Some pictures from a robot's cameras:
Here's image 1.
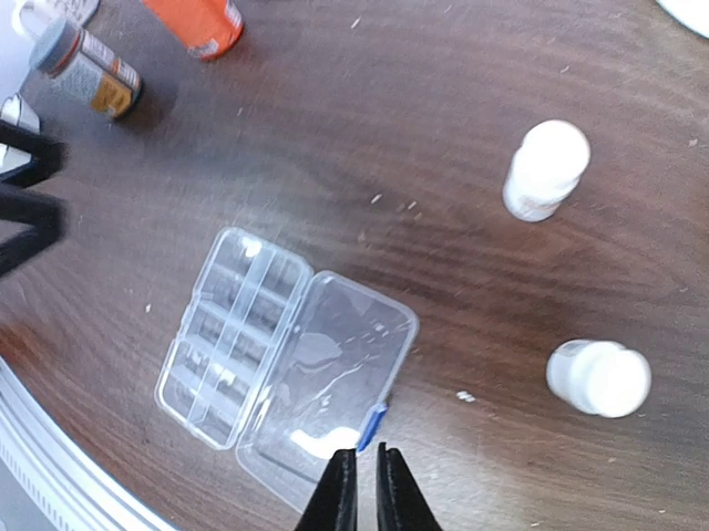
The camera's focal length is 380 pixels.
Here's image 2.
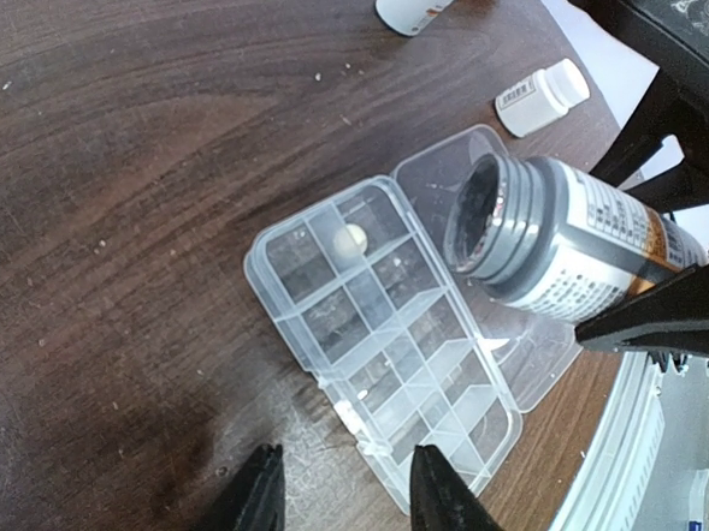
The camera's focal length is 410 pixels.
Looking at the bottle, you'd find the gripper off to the left in this shot.
